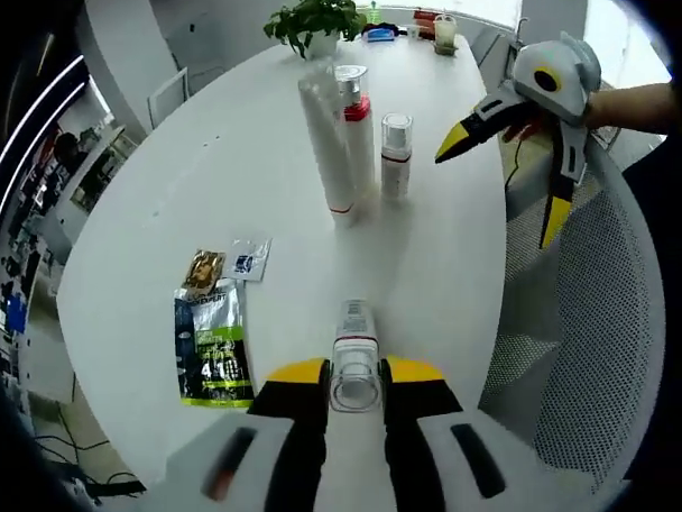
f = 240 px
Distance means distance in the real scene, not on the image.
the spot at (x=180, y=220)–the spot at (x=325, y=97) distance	34.6cm.
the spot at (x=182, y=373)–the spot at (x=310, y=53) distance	104.5cm.
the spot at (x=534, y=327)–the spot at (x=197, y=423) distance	41.4cm.
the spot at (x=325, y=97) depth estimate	14.9cm.
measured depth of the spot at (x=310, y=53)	67.1cm.
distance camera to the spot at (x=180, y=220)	35.0cm.
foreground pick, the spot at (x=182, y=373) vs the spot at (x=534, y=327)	The spot at (x=534, y=327).
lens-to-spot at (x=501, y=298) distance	22.3cm.
